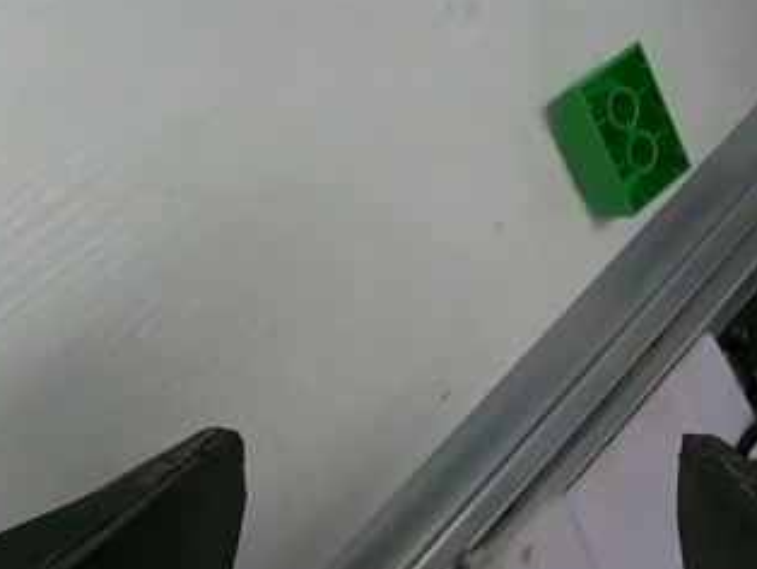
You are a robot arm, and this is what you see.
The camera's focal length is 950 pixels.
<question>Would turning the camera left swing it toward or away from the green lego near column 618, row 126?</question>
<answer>away from</answer>
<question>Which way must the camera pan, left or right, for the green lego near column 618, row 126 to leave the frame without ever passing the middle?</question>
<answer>left</answer>
